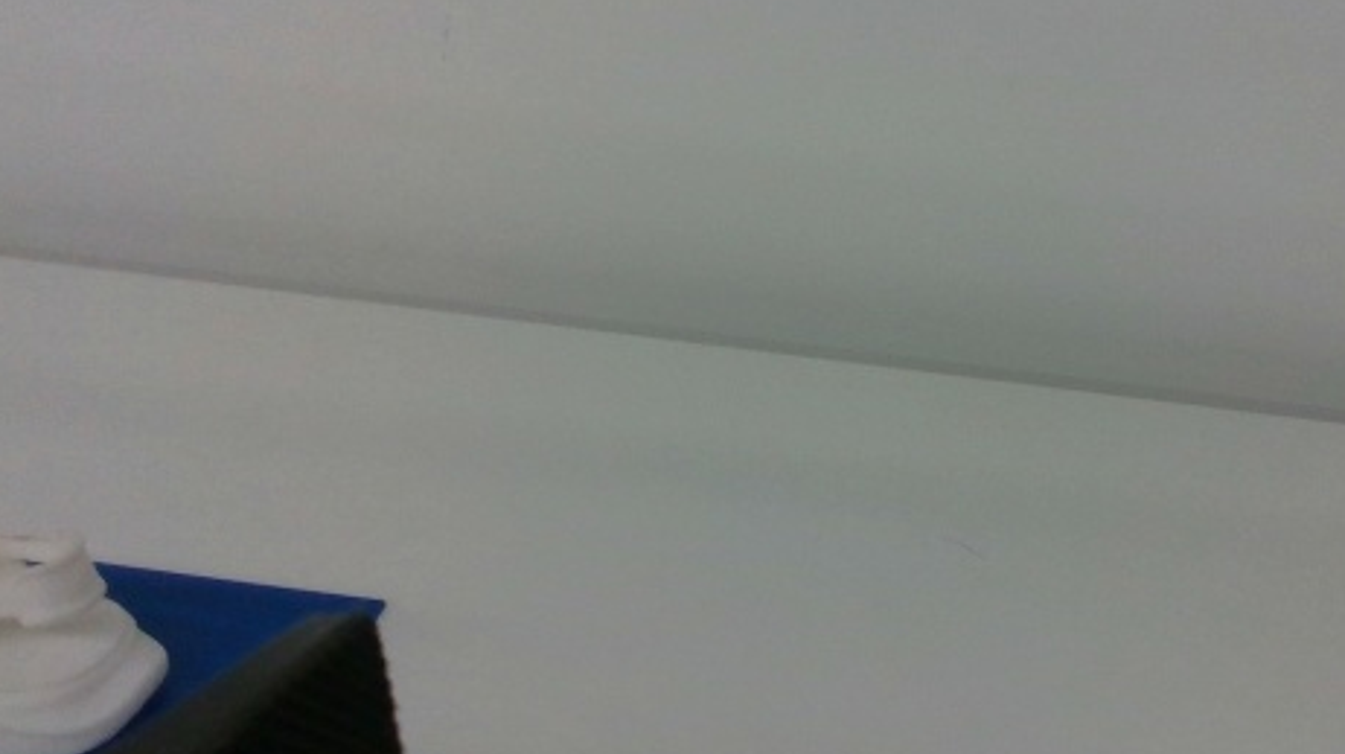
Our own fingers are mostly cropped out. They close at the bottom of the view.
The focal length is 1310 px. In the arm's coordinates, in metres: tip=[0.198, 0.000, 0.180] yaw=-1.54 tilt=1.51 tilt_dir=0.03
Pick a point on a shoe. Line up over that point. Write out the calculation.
Shoe: pixel (27, 668)
Going straight down, the gripper lands: below the image
Gap right in the image ≈ -0.203 m
Gap up in the image ≈ 0.178 m
Image right, in the arm's axes = (cos(yaw), sin(yaw)) = (cos(-1.54), sin(-1.54)) = (0.031, -1.000)
Image up, in the arm's axes = (-sin(yaw), cos(yaw)) = (1.000, 0.031)
Move = gap right · image right + gap up · image up = -0.203 · (0.031, -1.000) + 0.178 · (1.000, 0.031) = (0.172, 0.209) m
Target = tip + move = (0.198, 0.000) + (0.172, 0.209) = (0.370, 0.209) m
Length of the move = √(0.172² + 0.209²) = 0.271 m
Lined up before the move (within 0.02 m)? 0.271 ≥ 0.02, so no
